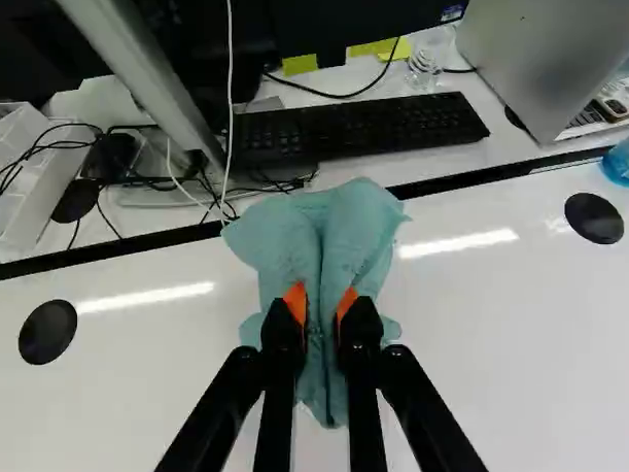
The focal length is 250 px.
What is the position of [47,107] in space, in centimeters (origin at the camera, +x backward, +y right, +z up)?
(-44.1, -47.5, 22.8)

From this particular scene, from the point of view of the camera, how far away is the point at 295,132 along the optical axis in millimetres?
422

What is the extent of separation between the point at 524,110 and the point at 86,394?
2.592 ft

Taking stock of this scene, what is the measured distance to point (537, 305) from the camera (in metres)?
0.31

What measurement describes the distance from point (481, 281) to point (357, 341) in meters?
0.30

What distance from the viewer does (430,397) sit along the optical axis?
9.6 centimetres

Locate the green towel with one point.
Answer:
[338, 233]

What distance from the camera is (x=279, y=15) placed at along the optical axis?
0.967ft

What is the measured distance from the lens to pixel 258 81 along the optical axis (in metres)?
0.52

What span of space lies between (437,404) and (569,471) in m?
0.33

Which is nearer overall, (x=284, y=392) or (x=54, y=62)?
(x=284, y=392)

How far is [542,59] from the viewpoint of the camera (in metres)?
0.37

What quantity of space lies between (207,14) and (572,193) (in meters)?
0.58

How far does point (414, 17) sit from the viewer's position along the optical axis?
32.9 cm

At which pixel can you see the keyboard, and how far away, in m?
(363, 128), 0.422 m

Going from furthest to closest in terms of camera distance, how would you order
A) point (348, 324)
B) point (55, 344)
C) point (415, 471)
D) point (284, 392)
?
point (55, 344)
point (415, 471)
point (348, 324)
point (284, 392)

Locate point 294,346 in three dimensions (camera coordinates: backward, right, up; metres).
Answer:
(-0.117, -0.010, -0.054)

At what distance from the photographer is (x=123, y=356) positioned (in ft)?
1.05

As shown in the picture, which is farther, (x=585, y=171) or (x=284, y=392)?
(x=585, y=171)
